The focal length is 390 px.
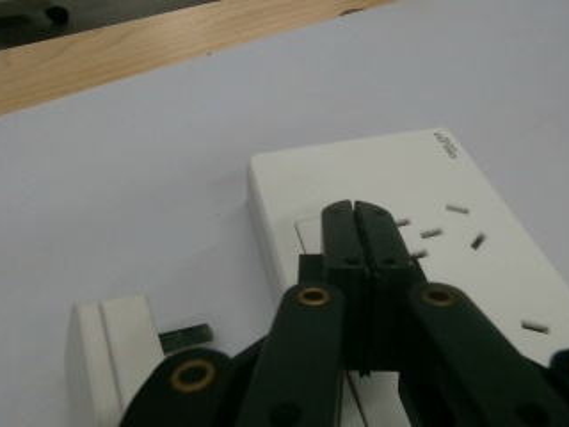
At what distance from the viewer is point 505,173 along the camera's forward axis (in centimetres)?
17.6

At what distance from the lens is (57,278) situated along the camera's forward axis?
0.137 m

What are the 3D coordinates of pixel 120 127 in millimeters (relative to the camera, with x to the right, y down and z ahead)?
(-75, -40, 184)

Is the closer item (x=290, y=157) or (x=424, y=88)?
(x=290, y=157)

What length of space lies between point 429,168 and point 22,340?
14.7 cm

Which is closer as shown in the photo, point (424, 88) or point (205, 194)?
point (205, 194)

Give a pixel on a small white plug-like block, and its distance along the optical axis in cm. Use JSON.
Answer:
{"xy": [109, 347], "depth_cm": 8.7}

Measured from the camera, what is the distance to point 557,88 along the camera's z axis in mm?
223

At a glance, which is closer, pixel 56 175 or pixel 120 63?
pixel 56 175

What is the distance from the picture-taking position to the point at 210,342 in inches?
4.88

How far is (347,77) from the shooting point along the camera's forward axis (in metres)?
0.217

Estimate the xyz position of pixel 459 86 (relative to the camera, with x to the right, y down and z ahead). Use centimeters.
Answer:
(10.3, -7.5, 21.8)

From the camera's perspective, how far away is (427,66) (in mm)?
230

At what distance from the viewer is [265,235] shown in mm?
126

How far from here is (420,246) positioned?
0.120 metres

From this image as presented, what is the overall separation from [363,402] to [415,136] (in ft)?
0.352

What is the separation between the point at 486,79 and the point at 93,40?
0.833 ft

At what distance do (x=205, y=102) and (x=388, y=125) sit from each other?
0.093 meters
